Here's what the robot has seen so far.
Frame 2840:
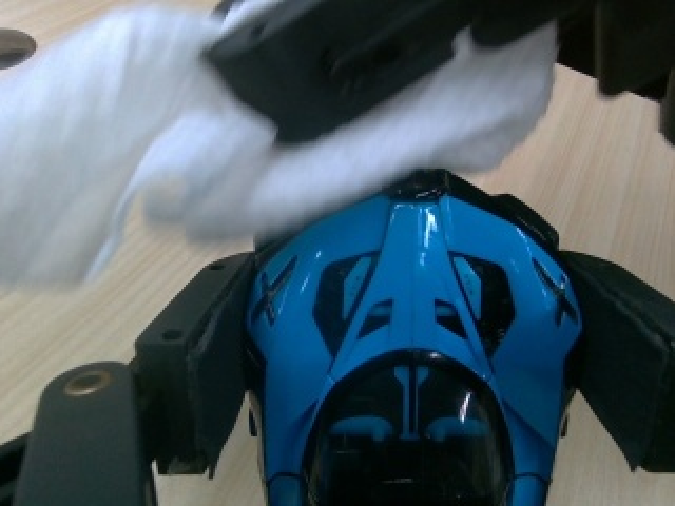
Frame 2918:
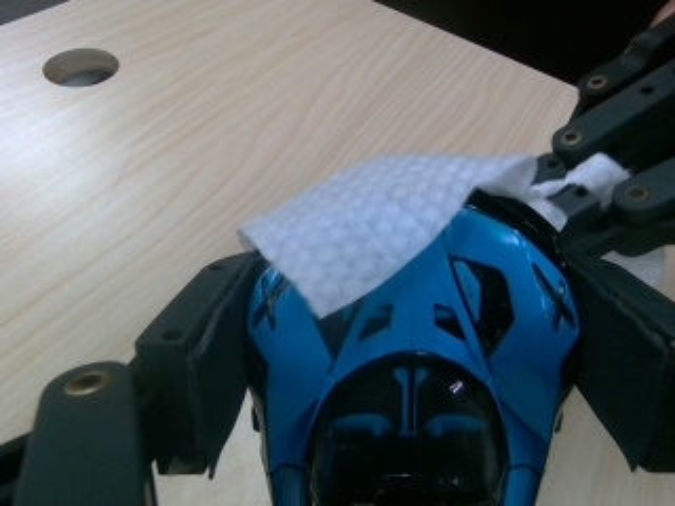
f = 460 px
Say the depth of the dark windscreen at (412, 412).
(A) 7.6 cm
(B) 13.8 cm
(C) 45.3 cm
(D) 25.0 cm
(A)

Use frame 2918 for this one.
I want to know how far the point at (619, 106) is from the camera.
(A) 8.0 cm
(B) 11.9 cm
(B)

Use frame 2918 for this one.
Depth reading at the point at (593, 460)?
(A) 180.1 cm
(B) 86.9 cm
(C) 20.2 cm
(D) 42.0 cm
(C)

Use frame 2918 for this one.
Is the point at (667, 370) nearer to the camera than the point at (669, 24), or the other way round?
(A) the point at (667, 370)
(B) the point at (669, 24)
(A)

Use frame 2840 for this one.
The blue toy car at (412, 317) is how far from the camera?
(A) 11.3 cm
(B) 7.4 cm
(B)

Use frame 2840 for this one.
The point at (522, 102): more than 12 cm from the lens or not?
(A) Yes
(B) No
(B)

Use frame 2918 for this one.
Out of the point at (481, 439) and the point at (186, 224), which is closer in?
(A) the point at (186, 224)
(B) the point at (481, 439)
(B)

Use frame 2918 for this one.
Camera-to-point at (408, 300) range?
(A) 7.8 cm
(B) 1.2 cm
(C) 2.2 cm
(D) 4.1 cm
(A)

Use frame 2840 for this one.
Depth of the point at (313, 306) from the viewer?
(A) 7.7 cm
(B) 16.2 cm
(A)

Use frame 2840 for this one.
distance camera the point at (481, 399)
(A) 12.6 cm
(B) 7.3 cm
(B)

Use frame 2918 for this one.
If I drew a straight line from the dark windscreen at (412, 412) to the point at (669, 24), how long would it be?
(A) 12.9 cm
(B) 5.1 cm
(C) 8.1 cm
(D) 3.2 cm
(A)

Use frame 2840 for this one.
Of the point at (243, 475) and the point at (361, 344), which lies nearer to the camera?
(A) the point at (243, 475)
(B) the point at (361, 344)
(B)

